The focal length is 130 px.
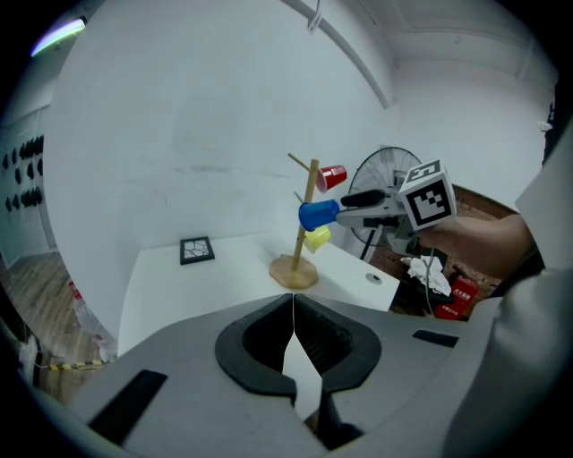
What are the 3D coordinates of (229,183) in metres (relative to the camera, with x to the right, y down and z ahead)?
(-0.242, -0.180, 0.505)

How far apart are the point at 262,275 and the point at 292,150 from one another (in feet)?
1.92

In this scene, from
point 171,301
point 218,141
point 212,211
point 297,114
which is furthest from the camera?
point 297,114

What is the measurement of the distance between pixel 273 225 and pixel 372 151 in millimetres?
1242

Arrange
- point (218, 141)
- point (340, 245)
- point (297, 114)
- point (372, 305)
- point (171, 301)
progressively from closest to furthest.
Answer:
point (171, 301) → point (372, 305) → point (218, 141) → point (297, 114) → point (340, 245)

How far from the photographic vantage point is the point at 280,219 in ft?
2.40

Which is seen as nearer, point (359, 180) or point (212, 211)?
point (212, 211)

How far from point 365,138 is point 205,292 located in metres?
1.48

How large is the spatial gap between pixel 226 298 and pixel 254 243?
0.29 meters

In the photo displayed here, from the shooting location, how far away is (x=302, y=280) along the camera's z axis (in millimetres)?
390

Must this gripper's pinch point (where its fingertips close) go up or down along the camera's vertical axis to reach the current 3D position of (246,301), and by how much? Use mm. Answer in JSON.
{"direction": "down", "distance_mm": 123}

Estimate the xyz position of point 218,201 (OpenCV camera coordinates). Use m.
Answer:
(-0.287, -0.108, 0.501)

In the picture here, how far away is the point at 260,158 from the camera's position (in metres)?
0.54

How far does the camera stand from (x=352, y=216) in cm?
22.0

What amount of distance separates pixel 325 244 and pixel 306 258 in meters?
0.18

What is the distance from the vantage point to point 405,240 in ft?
0.60

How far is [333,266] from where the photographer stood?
1.639ft

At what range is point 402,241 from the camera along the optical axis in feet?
0.62

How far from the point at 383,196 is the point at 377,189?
0.02 metres

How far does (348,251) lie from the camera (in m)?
1.56

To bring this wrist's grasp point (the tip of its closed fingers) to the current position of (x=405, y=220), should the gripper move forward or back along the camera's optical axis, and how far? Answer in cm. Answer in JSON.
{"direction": "forward", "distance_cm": 6.0}

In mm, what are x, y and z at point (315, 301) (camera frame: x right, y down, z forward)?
(19, 55, 94)

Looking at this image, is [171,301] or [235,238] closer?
[171,301]

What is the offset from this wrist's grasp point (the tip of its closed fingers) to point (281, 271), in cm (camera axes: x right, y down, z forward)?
(-3.3, 8.1, 30.1)

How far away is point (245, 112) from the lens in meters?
0.42

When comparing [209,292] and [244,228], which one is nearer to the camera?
[209,292]

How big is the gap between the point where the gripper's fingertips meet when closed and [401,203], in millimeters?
196
